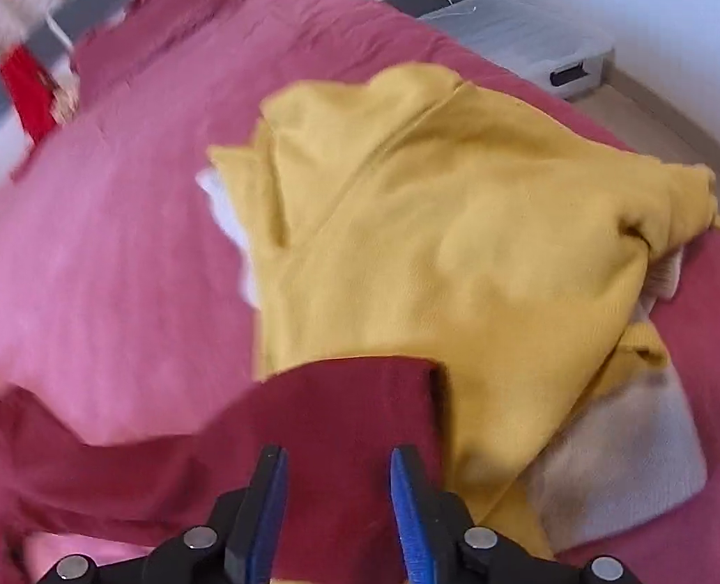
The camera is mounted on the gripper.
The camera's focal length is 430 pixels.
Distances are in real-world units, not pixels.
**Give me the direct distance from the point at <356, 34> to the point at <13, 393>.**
29.0 inches.

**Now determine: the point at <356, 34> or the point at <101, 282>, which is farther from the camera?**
The point at <356, 34>.

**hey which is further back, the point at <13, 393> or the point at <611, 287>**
The point at <13, 393>.

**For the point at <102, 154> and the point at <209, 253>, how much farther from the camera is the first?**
13.8 inches.

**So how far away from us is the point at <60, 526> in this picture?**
11.0 inches.

